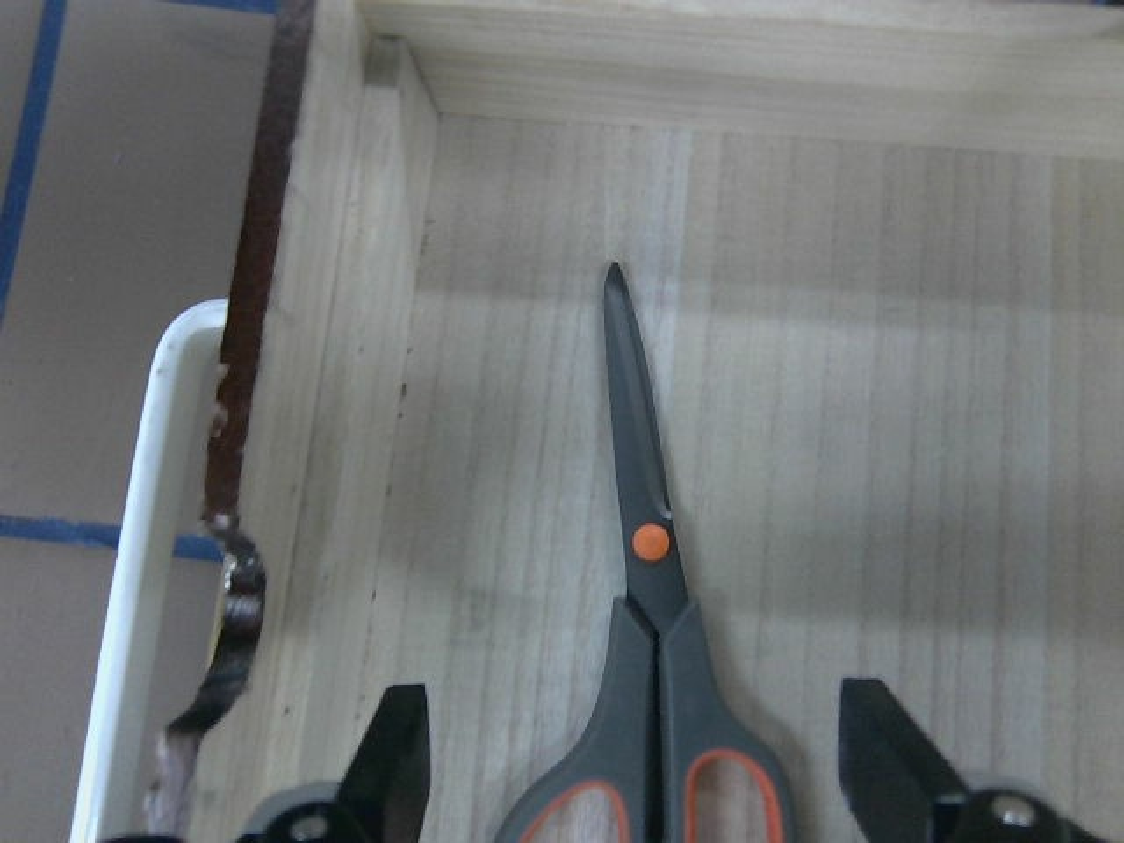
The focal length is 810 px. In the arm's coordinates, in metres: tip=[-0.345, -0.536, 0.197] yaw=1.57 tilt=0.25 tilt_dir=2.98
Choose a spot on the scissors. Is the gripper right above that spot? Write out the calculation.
Scissors: at (661, 720)
Going straight down, the gripper lands at: (598, 658)
Error right in the picture ≈ 0.018 m
Error up in the picture ≈ -0.017 m
Picture right, in the arm's axes = (cos(yaw), sin(yaw)) = (cos(1.57), sin(1.57)) = (0.001, 1.000)
Picture up, in the arm's axes = (-sin(yaw), cos(yaw)) = (-1.000, 0.001)
Move = error right × picture right + error up × picture up = 0.018 × (0.001, 1.000) + (-0.017) × (-1.000, 0.001) = (0.017, 0.018) m
Target = tip + move = (-0.345, -0.536) + (0.017, 0.018) = (-0.328, -0.518) m
Distance to move = √(0.017² + 0.018²) = 0.025 m
Lined up (within 0.02 m)? 0.025 ≥ 0.02, so no
